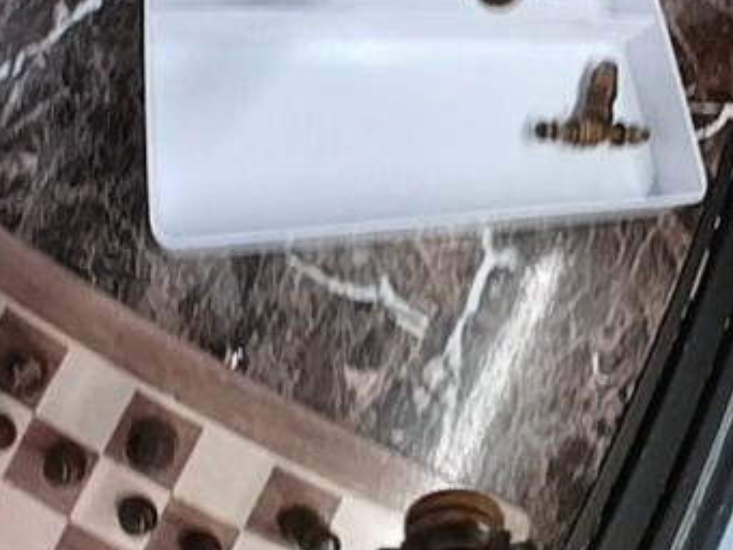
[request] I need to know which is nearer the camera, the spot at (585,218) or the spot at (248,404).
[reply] spot at (248,404)
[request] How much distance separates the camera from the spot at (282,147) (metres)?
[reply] 0.329
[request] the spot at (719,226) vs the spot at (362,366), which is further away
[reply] spot at (719,226)
